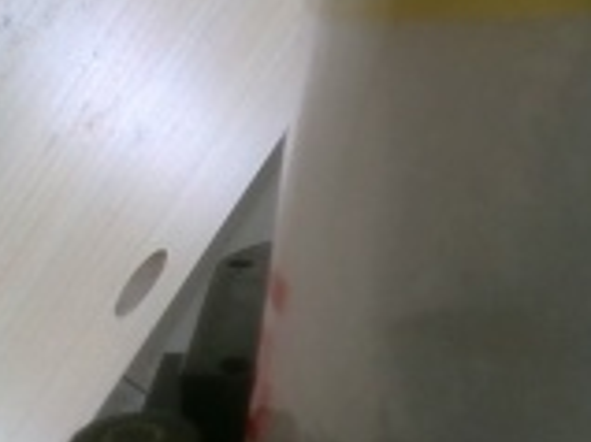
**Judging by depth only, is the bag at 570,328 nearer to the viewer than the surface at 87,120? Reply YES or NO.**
YES.

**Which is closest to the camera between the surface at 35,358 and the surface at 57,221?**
The surface at 57,221.

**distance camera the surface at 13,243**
34 cm.

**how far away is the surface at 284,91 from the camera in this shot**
56 cm.

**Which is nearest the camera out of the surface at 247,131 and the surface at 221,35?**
The surface at 221,35.

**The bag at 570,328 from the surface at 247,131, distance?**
49 cm.

